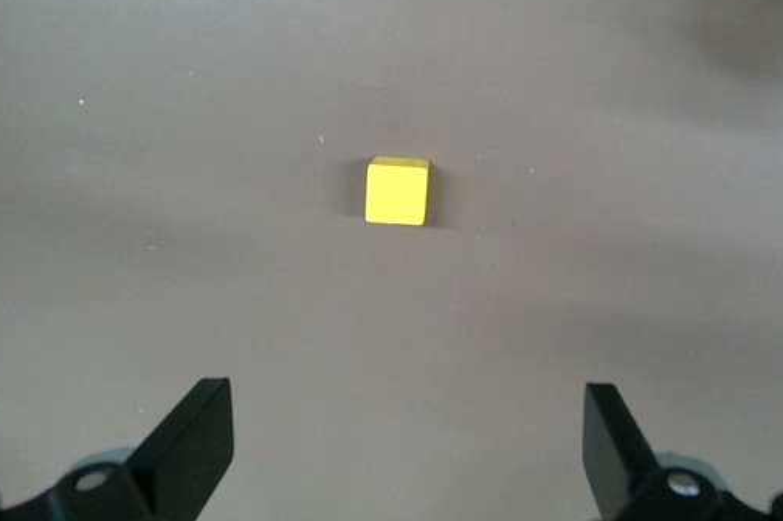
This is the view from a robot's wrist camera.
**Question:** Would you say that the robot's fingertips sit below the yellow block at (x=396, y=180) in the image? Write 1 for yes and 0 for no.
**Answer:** 1

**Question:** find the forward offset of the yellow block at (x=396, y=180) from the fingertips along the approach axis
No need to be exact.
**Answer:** 0.34 m

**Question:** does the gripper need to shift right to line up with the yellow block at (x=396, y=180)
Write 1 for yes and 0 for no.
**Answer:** 0

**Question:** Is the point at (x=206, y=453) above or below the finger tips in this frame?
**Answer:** below

